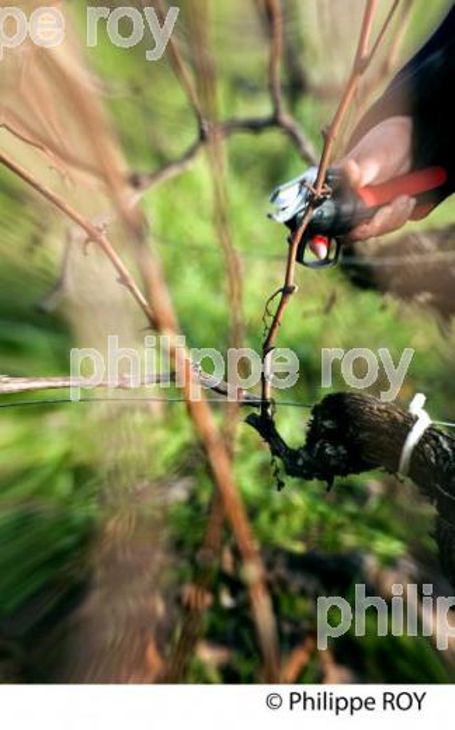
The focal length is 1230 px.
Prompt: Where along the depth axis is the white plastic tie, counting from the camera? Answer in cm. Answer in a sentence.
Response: The distance between the lens and the white plastic tie is 117.3 centimeters.

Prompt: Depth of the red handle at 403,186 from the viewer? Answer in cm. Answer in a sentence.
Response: Seen from the camera, the red handle at 403,186 lies at a depth of 119.5 centimeters.

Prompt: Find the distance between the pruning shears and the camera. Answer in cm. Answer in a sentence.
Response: Along the camera's viewing axis, the pruning shears are 113.1 centimeters out.

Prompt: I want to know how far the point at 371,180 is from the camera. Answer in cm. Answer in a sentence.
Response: In this image, the depth of the point at 371,180 is roughly 116.1 centimeters.

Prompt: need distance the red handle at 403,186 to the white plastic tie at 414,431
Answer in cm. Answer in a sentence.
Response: Between the red handle at 403,186 and the white plastic tie at 414,431, the distance is 23.8 centimeters.

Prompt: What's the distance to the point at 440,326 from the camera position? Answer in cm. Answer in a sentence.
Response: The camera is separated from the point at 440,326 by 156.4 centimeters.

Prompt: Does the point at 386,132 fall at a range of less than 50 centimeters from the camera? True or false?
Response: False.

